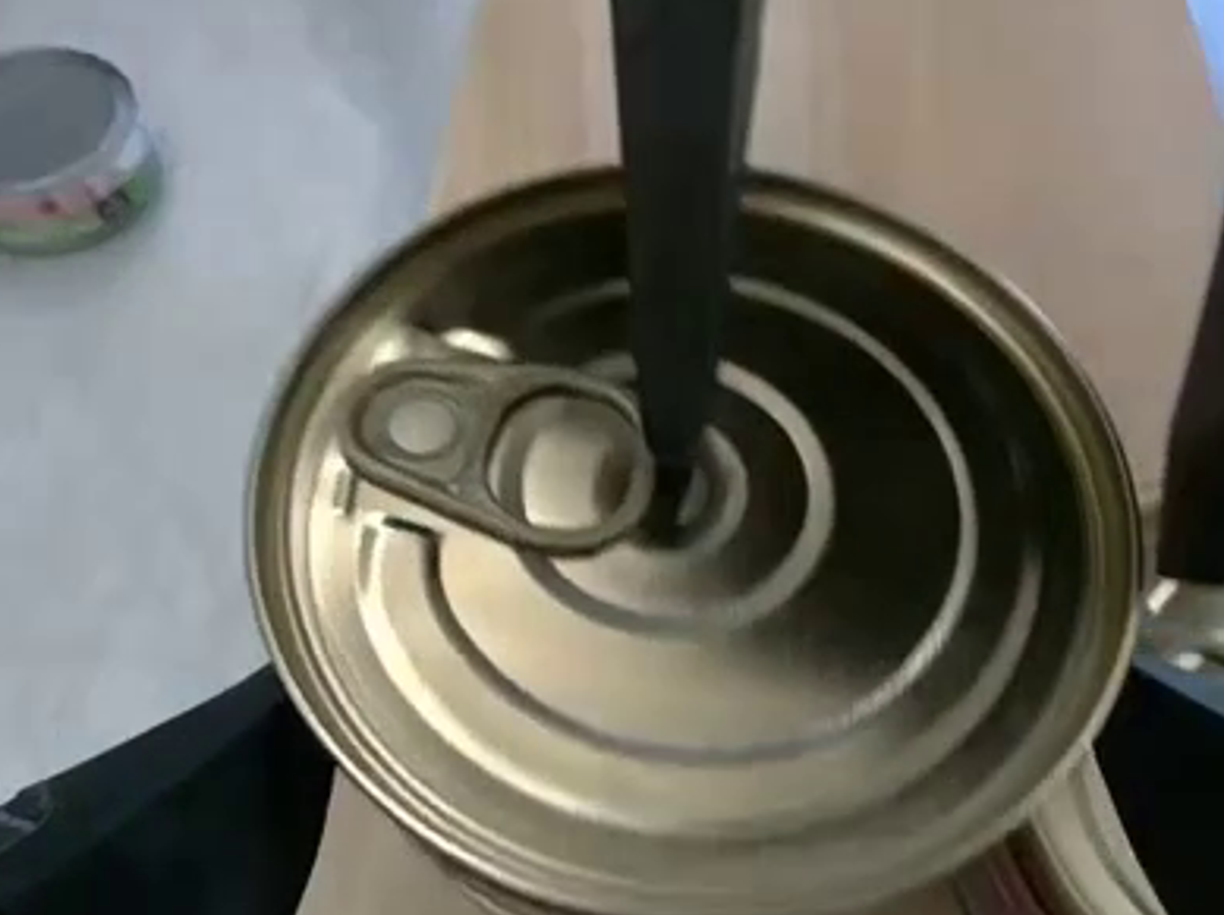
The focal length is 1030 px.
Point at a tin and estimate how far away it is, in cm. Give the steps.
Pixel: (873, 633)
Opposite edges: (264, 631), (1125, 462)
Apparent size = √((1125 − 264)² + (631 − 462)²) = 877 px
Real size ≈ 8.8 cm
Depth = focal length × real size / apparent size = 1030 × 8.8 / 877 = 10.3 cm
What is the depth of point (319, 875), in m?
0.171
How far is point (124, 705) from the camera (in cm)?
33.3
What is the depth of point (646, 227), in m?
0.106
